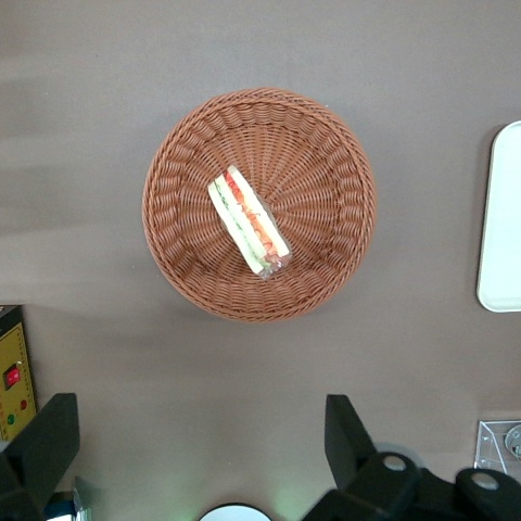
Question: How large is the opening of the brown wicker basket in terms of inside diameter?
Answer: 10.8 inches

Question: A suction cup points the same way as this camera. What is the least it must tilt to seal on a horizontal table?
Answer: 13 deg

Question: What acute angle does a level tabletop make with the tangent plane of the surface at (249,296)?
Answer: 48 deg

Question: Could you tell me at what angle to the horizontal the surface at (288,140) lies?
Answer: 1 deg

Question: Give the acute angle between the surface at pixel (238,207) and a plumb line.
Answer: 50 deg

